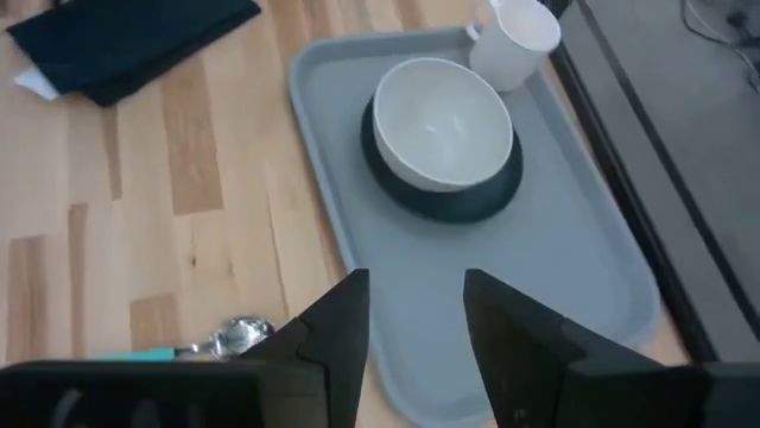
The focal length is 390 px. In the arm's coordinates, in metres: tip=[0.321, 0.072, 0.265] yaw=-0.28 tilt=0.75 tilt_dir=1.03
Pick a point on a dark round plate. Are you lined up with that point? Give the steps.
Dark round plate: pixel (499, 196)
Where the gripper would land if lowered vertically: (323, 338)
Offset right in the image ≈ 0.187 m
Offset up in the image ≈ 0.156 m
Image right, in the arm's axes = (cos(yaw), sin(yaw)) = (cos(-0.28), sin(-0.28)) = (0.961, -0.276)
Image up, in the arm's axes = (-sin(yaw), cos(yaw)) = (0.276, 0.961)
Move = offset right × image right + offset up × image up = 0.187 × (0.961, -0.276) + 0.156 × (0.276, 0.961) = (0.223, 0.098) m
Target = tip + move = (0.321, 0.072) + (0.223, 0.098) = (0.544, 0.170) m
Distance to move = √(0.223² + 0.098²) = 0.244 m
Lined up (within 0.02 m)? 0.244 ≥ 0.02, so no
